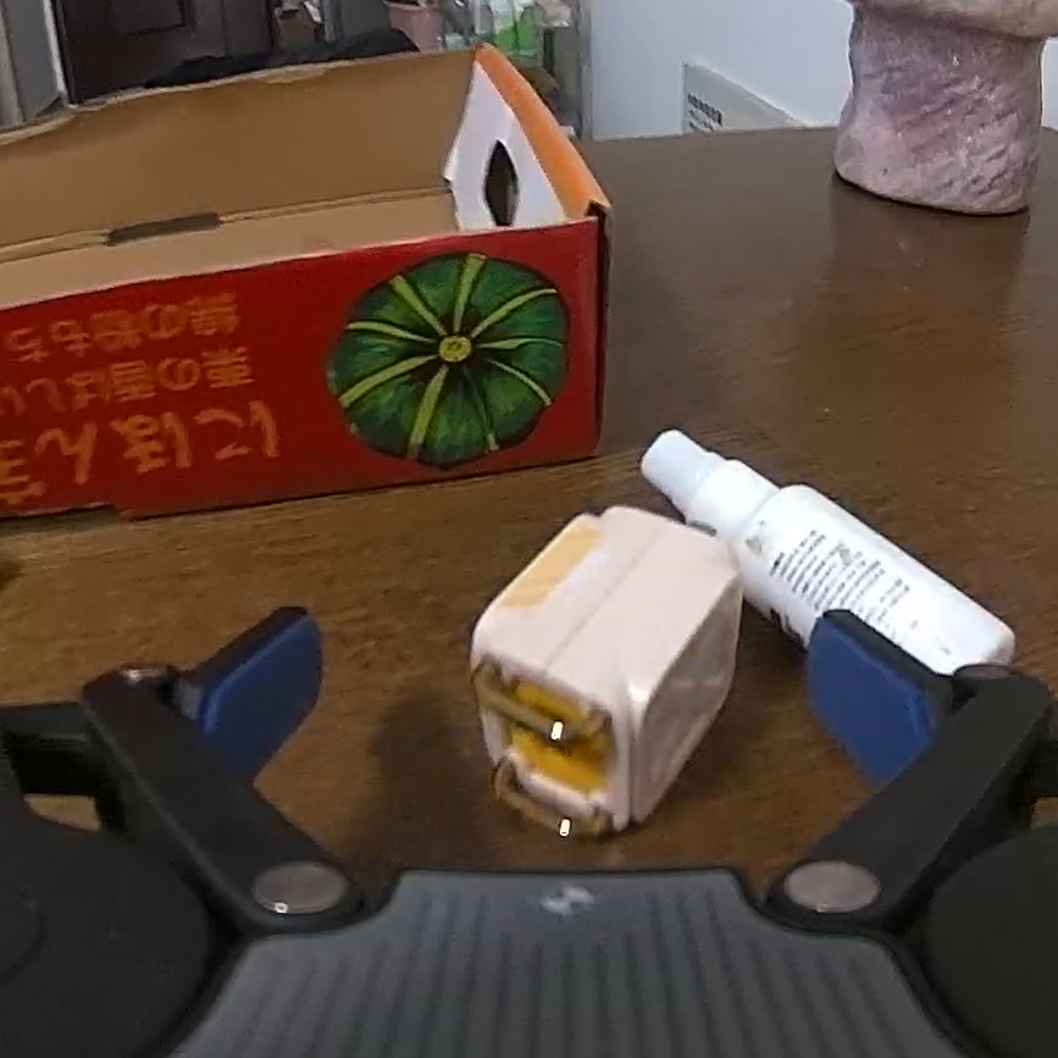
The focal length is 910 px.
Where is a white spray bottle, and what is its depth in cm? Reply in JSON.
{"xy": [824, 565], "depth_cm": 17.9}
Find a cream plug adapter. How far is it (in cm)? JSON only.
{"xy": [610, 669], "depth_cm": 14.1}
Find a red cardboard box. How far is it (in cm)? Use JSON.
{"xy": [116, 382], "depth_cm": 20.5}
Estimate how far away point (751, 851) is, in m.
0.15
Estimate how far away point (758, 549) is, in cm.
18.9
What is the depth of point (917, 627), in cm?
16.3
